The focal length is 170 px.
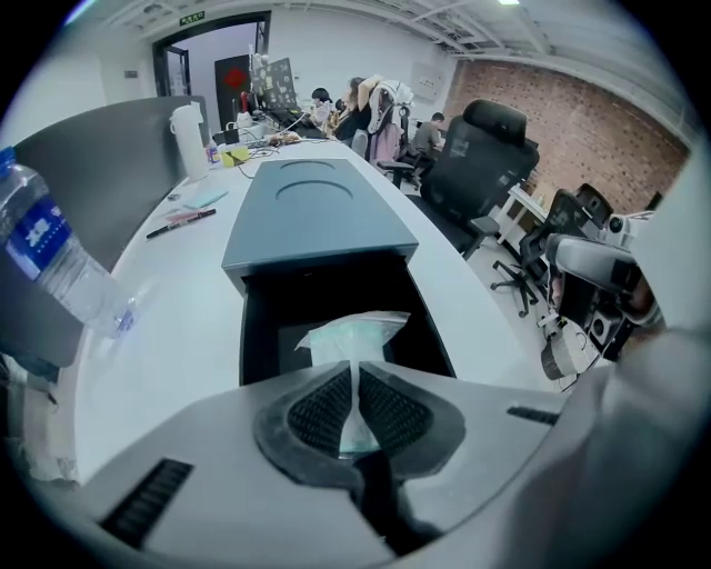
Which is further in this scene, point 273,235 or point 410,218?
point 410,218

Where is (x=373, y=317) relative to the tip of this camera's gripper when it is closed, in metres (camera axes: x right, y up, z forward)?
(0.008, 0.025, 0.030)

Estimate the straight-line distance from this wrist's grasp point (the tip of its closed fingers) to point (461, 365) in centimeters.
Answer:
11.1

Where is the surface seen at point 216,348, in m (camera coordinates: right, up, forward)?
(-0.130, -0.061, 0.125)

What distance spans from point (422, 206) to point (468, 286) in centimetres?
85.7

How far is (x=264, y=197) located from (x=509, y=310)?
195.1cm

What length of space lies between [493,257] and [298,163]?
2.40 m

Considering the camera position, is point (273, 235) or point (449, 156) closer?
point (273, 235)

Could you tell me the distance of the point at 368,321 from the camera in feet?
0.46

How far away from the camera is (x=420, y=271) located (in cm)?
21.5

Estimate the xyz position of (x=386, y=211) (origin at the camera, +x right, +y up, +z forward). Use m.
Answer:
(0.032, 0.073, 0.160)

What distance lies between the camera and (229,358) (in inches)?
4.85

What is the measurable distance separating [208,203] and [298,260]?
1.048 ft

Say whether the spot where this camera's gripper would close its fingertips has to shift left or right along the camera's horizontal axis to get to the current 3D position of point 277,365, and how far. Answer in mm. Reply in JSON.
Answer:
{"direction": "left", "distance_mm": 72}

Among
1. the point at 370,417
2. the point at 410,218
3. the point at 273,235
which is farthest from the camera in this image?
the point at 410,218

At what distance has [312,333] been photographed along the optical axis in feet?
0.44

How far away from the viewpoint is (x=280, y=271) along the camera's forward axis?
0.385ft

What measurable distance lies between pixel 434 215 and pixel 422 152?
2.25 metres

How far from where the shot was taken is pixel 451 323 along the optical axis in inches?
6.78

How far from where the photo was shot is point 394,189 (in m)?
0.38

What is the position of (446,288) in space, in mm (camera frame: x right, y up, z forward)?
(120, -6, 204)

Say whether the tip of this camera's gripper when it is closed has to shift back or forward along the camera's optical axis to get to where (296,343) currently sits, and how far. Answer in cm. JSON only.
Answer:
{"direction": "forward", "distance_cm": 2.8}

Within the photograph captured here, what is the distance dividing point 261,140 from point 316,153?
326 mm

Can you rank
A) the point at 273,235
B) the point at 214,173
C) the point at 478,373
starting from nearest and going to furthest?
the point at 273,235 → the point at 478,373 → the point at 214,173

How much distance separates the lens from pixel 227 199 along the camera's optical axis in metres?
0.27

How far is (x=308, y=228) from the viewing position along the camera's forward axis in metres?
0.13

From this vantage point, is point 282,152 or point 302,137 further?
point 302,137
